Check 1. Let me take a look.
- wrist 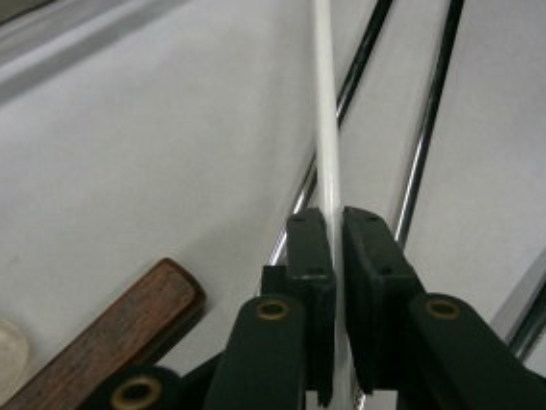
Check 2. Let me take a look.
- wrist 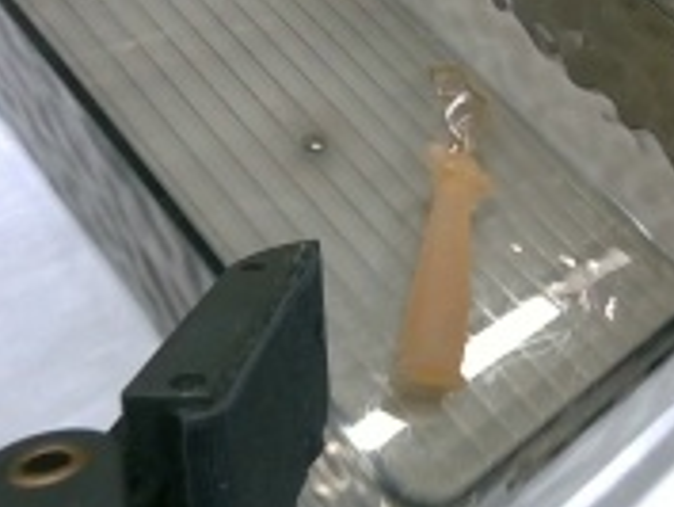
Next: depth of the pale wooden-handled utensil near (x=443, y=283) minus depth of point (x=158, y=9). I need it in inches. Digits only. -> -2.5
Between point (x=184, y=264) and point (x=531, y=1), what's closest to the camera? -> point (x=184, y=264)
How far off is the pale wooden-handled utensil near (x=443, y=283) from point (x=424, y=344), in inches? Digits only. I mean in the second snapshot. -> 0.9
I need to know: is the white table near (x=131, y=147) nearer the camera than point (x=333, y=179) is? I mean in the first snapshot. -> No.
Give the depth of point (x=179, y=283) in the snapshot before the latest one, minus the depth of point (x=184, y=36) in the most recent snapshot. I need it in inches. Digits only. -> -7.7
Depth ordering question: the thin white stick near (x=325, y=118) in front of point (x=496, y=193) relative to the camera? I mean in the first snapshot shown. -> Yes.
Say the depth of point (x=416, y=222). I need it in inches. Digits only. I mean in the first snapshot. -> 5.4
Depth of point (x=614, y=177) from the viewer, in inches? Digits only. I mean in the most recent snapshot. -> 10.7
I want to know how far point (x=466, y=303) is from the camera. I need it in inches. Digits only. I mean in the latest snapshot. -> 9.8
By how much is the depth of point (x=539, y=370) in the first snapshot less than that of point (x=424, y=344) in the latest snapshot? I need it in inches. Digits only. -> 4.5
